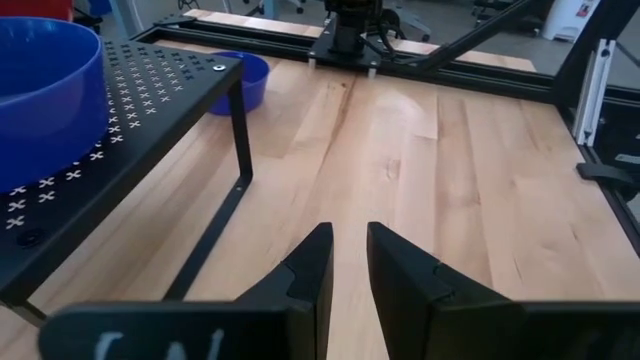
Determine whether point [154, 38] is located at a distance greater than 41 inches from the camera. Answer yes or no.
no
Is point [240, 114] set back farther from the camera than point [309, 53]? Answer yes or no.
no
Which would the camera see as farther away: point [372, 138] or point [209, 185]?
Point [372, 138] is the more distant one.
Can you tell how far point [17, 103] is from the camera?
Point [17, 103] sits about 5.3 inches away.
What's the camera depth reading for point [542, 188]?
The depth is 15.4 inches.
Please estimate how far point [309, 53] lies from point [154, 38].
They're about 12.2 inches apart.
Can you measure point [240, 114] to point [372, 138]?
Approximately 7.8 inches.
